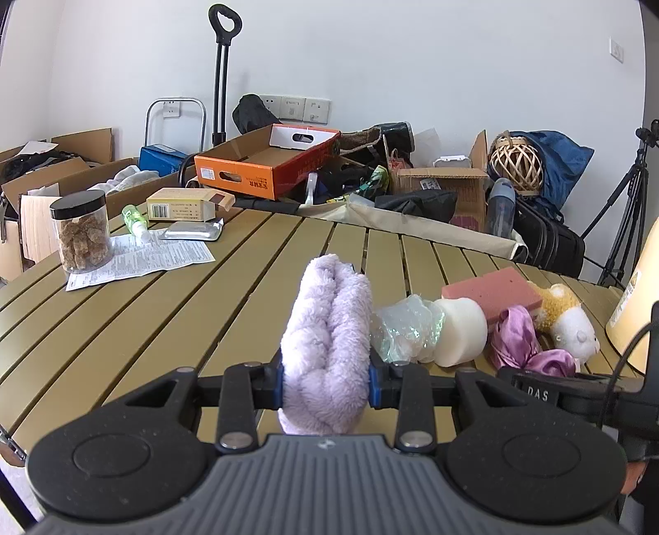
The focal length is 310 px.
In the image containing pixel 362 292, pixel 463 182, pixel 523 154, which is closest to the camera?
pixel 362 292

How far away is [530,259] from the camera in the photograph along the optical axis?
550mm

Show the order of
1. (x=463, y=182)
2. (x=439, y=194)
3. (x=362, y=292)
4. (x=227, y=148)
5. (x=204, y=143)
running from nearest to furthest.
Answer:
(x=362, y=292), (x=439, y=194), (x=463, y=182), (x=227, y=148), (x=204, y=143)

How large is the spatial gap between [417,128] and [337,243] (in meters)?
0.716

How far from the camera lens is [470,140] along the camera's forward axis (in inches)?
36.72

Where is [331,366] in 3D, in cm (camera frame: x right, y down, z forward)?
(0.1, 3.4, 11.2)

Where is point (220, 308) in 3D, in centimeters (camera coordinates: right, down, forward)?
(-11.2, 3.4, 30.5)

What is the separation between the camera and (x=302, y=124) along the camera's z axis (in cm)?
100.3

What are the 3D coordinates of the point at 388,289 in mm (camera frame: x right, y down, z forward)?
(75, 18, 380)

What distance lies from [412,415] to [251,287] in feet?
0.984

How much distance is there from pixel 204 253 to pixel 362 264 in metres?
0.223

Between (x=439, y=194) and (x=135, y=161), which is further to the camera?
(x=135, y=161)

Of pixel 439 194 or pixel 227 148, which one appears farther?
pixel 227 148

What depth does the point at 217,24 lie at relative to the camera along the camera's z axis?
1.992 ft

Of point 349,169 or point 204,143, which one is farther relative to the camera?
point 204,143

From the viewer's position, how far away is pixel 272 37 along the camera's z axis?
2.774 feet

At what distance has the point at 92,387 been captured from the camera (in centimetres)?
18.3

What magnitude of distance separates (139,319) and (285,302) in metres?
0.158

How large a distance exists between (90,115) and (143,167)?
1.888 ft

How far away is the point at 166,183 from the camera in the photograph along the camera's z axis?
73.4 cm

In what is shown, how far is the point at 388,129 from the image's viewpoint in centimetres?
82.6

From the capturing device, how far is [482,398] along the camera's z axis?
0.072 meters

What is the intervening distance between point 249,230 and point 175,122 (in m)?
0.922
